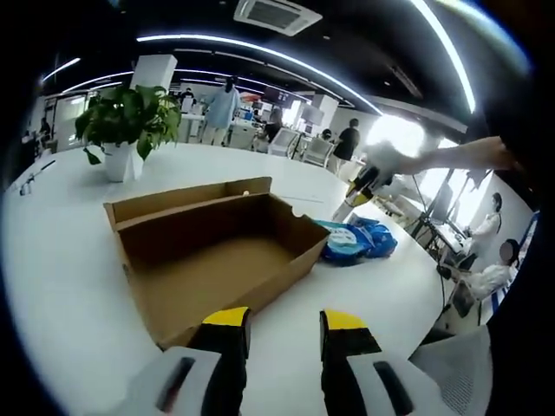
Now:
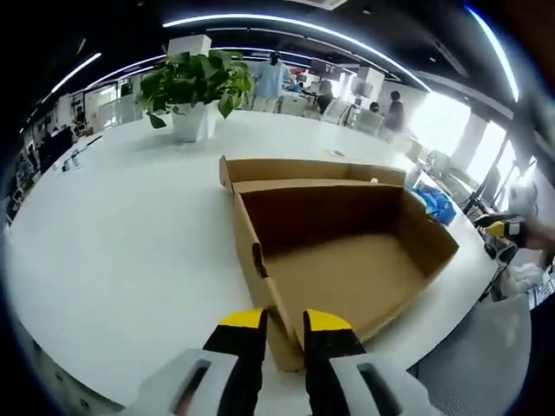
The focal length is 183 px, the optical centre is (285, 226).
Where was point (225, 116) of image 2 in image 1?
[143, 157]
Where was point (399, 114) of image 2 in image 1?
[351, 141]
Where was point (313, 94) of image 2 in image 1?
[264, 123]
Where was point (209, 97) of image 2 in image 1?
[133, 136]
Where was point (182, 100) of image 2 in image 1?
[107, 140]
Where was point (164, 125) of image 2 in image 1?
[99, 161]
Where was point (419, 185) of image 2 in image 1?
[352, 218]
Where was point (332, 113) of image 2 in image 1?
[280, 142]
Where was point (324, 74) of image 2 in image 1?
[277, 101]
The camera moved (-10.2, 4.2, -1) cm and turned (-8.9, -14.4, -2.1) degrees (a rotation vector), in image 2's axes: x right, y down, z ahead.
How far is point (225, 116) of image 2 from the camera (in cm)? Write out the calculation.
Match in image 1: (143, 157)
Lens distortion: too large to triangulate
Depth ~ 38.4 cm
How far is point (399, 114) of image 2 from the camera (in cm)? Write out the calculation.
Match in image 1: (351, 141)
Lens distortion: too large to triangulate
Depth ~ 239.9 cm
